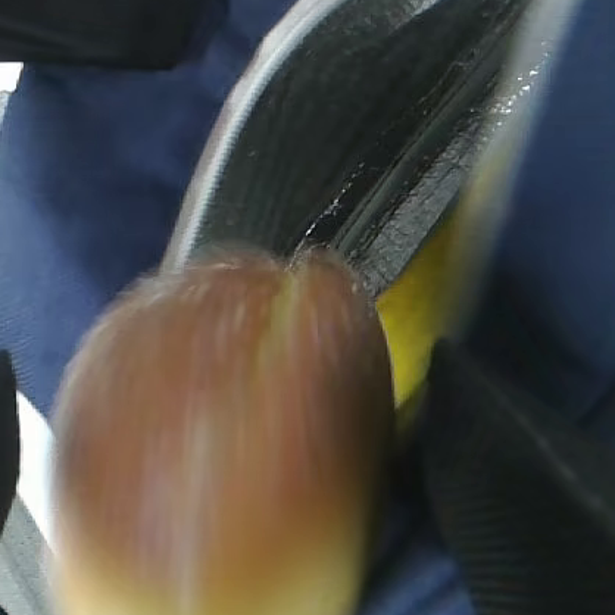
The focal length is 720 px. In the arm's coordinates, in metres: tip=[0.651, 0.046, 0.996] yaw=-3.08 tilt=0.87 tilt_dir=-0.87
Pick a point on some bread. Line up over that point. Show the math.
Bread: at (224, 434)
Spot straight below the gripper: (220, 397)
Error right in the image ≈ 0.012 m
Error up in the image ≈ -0.005 m
Image right, in the arm's axes = (cos(yaw), sin(yaw)) = (cos(-3.08), sin(-3.08)) = (-0.998, -0.062)
Image up, in the arm's axes = (-sin(yaw), cos(yaw)) = (0.062, -0.998)
Move = error right * image right + error up * image up = 0.012 * (-0.998, -0.062) + (-0.005) * (0.062, -0.998) = (-0.012, 0.004) m
Target = tip + move = (0.651, 0.046) + (-0.012, 0.004) = (0.639, 0.050) m
Distance to move = sqrt((-0.012)^2 + 0.004^2) = 0.013 m
Already lined up (within 0.02 m)? 0.013 < 0.02, so yes
